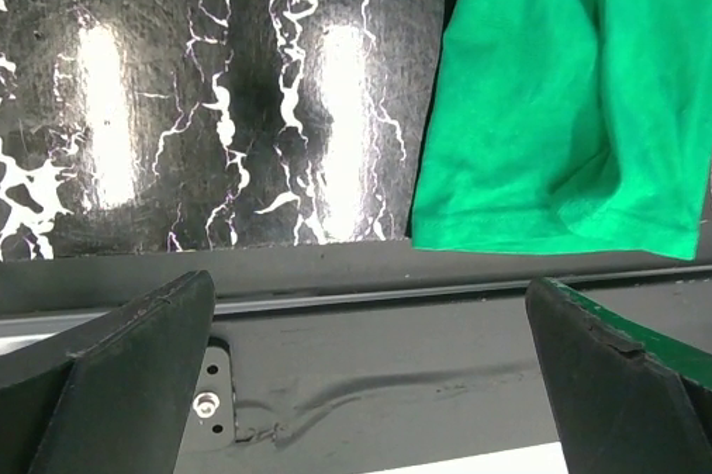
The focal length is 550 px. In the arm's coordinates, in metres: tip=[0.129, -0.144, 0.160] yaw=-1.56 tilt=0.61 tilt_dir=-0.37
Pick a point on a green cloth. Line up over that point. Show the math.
Green cloth: at (587, 55)
Where the gripper would land: (301, 173)
Gap right in the picture ≈ 0.146 m
Gap up in the picture ≈ 0.062 m
Picture right, in the arm's axes = (cos(yaw), sin(yaw)) = (cos(-1.56), sin(-1.56)) = (0.011, -1.000)
Picture up, in the arm's axes = (-sin(yaw), cos(yaw)) = (1.000, 0.011)
Move = gap right * picture right + gap up * picture up = 0.146 * (0.011, -1.000) + 0.062 * (1.000, 0.011) = (0.064, -0.145) m
New position = tip + move = (0.129, -0.144) + (0.064, -0.145) = (0.193, -0.289) m
Distance to move = sqrt(0.064^2 + (-0.145)^2) = 0.158 m
Lined up before the move (within 0.02 m)? 0.158 >= 0.02, so no
